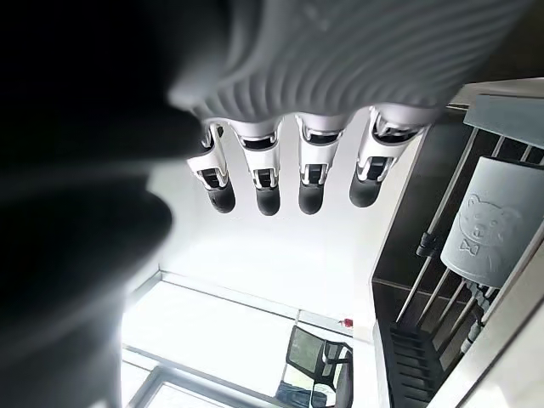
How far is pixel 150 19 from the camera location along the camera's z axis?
4.2cm

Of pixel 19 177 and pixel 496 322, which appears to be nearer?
pixel 19 177

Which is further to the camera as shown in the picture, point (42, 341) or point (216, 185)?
point (216, 185)

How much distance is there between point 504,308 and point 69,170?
0.674 ft

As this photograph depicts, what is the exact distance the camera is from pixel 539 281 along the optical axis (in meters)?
0.129

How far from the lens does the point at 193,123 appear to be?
56 millimetres

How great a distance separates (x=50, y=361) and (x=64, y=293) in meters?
0.014

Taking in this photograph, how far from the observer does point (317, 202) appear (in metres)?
0.181

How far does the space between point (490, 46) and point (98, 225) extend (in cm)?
8.1

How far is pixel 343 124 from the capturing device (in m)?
0.091

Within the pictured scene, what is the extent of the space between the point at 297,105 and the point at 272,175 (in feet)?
0.291

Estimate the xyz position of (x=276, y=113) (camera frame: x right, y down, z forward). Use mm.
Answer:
(4, -23, 60)

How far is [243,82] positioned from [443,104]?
0.151ft

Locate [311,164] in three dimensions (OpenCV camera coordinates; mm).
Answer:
(28, -29, 144)

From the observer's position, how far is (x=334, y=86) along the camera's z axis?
0.054m

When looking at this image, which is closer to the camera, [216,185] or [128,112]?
[128,112]

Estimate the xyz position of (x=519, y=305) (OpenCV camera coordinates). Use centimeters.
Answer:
(13.4, 4.5, 13.6)

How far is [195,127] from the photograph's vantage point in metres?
0.057

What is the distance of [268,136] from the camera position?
0.367ft

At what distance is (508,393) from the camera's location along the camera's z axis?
0.432ft

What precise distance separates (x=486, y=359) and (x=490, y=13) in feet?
0.569
